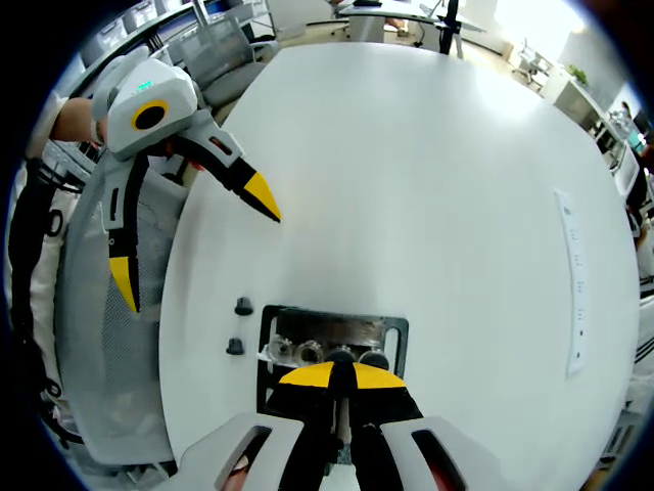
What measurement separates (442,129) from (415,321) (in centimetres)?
25.6

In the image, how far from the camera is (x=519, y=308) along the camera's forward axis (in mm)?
171

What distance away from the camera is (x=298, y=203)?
0.22m

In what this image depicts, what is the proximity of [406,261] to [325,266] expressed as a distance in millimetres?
76

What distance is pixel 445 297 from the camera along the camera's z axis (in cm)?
18.4

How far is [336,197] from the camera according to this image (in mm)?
219

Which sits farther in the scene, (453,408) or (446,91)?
(446,91)

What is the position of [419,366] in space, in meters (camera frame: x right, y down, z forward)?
(0.075, 0.097, 0.169)

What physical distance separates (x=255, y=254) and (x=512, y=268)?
0.917 ft

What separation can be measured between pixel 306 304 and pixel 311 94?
31.8 centimetres

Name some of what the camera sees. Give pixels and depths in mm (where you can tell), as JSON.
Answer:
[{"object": "dark green vise", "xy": [268, 327], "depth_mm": 189}, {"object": "white power strip", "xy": [574, 297]}, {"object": "dark rubber stopper", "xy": [339, 356]}]

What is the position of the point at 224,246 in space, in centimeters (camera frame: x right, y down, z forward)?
(-12.5, -1.5, 21.9)

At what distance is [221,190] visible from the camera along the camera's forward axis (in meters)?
0.24

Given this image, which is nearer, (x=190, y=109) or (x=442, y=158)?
(x=190, y=109)

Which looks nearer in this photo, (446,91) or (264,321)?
(264,321)

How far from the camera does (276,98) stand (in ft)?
0.92

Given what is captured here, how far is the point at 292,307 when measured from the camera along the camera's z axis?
192mm

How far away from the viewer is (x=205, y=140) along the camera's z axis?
0.448 feet
